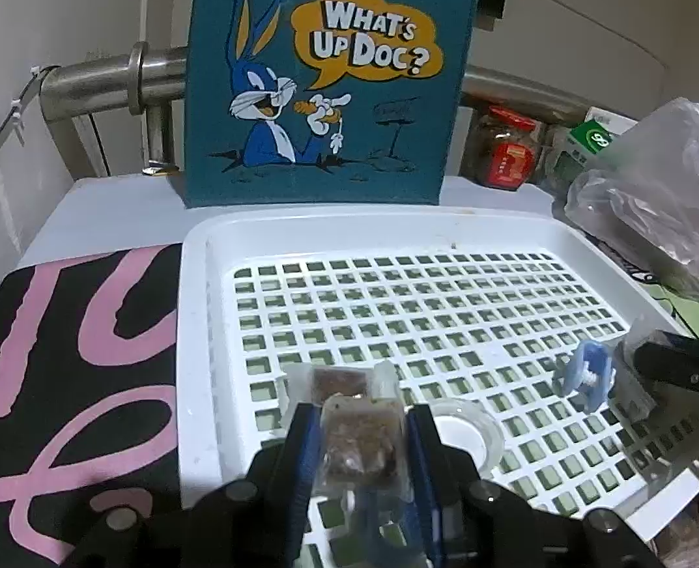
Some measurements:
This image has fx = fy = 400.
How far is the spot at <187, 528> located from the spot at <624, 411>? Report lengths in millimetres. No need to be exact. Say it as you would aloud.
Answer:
Two hundred twenty millimetres
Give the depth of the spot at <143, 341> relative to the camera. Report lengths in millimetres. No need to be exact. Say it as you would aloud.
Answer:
One hundred ninety-nine millimetres
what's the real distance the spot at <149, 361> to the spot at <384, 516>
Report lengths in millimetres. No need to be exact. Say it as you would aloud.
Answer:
One hundred forty-two millimetres
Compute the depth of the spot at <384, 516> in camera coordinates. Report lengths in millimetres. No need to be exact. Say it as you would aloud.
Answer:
One hundred seventeen millimetres
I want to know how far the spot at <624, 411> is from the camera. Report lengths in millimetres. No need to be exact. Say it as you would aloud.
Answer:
One hundred seventy-seven millimetres
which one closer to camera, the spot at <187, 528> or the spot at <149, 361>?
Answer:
The spot at <187, 528>
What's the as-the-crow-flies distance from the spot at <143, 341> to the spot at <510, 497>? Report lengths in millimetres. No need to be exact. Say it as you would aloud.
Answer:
One hundred ninety-six millimetres
